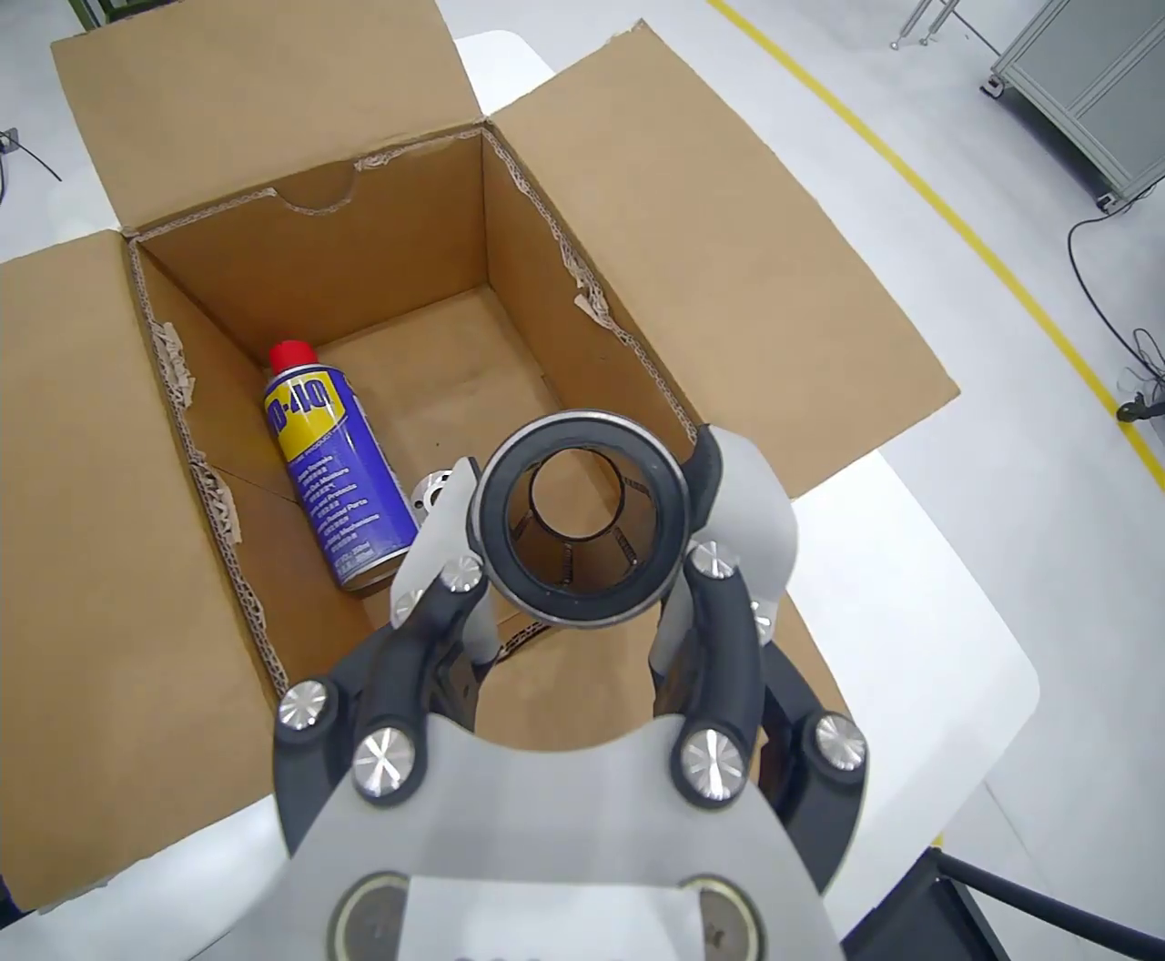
Can the hand, opened 0.04 meters, get around the red-capped spray can near x=337, y=475? Yes or no?
no
which is nearer, the red-capped spray can near x=337, y=475 or the cylinder near x=583, y=427
cylinder
